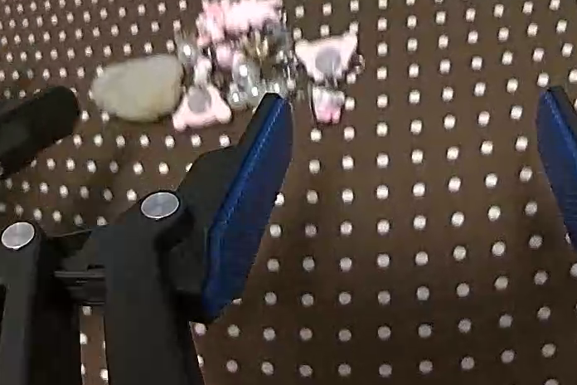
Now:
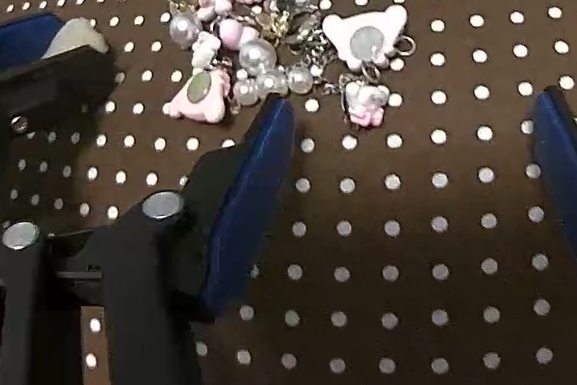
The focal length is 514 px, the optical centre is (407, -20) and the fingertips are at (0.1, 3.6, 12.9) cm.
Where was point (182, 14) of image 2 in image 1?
[186, 42]
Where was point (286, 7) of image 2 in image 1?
[267, 35]
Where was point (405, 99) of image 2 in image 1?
[357, 103]
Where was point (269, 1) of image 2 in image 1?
[254, 31]
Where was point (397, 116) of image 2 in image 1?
[351, 114]
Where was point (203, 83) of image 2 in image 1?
[201, 98]
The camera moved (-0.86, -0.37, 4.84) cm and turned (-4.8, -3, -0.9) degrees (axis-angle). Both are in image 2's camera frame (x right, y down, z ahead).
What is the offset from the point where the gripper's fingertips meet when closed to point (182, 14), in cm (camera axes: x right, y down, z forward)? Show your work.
Same point in image 1: (186, 42)
Lens distortion: too large to triangulate
Depth: about 15.6 cm
Right of the camera: about -7.3 cm
Down from the camera: about 1.1 cm
From the fingertips = (right, down, depth) - fingertips = (-7.3, 1.1, 15.6) - (0.1, 3.6, 12.9) = (-7.4, -2.5, 2.7) cm
Between the fingers? no
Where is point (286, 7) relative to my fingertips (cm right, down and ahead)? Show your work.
Same point in image 1: (267, 35)
Lens distortion: too large to triangulate
Depth: about 15.5 cm
Right of the camera = (x - centre x) * depth / focal length = (286 - 407) * 15.5 / 514 = -3.6 cm
Down from the camera = (y - centre y) * depth / focal length = (7 - (-20)) * 15.5 / 514 = 0.8 cm
From the fingertips = (right, down, depth) - fingertips = (-3.6, 0.8, 15.5) - (0.1, 3.6, 12.9) = (-3.7, -2.8, 2.6) cm
Between the fingers? no
